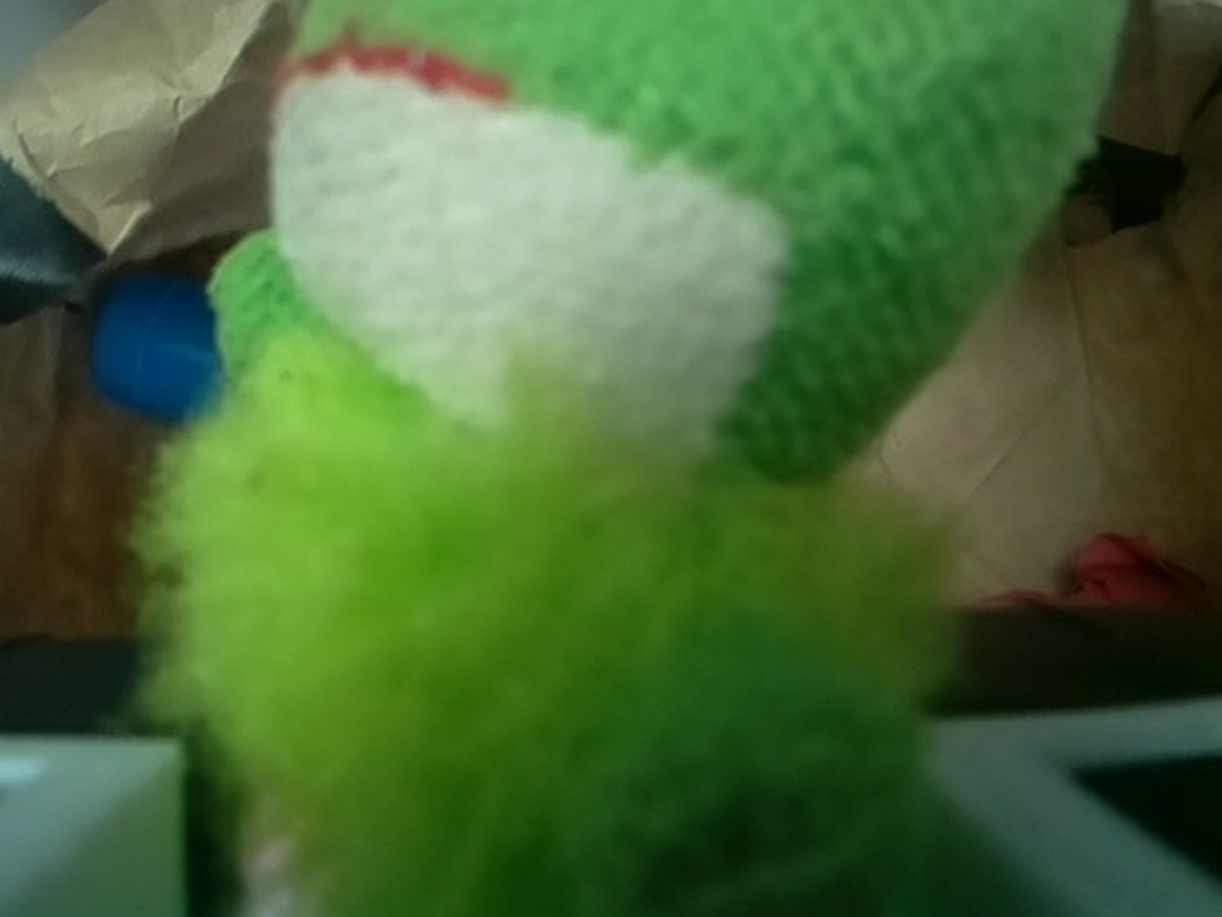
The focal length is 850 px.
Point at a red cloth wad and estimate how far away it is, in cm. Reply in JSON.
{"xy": [1115, 574], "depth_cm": 16.1}
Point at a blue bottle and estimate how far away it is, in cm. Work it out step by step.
Pixel: (157, 348)
Edges: (154, 273), (154, 419)
Size in pixels = 419 - 273 = 146 px
Real size ≈ 3.4 cm
Depth = focal length × real size / size in pixels = 850 × 3.4 / 146 = 19.8 cm
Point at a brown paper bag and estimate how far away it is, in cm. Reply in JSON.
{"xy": [50, 147], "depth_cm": 11.0}
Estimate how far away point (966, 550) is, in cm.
19.9
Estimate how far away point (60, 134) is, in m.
0.111
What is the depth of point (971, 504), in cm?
19.9
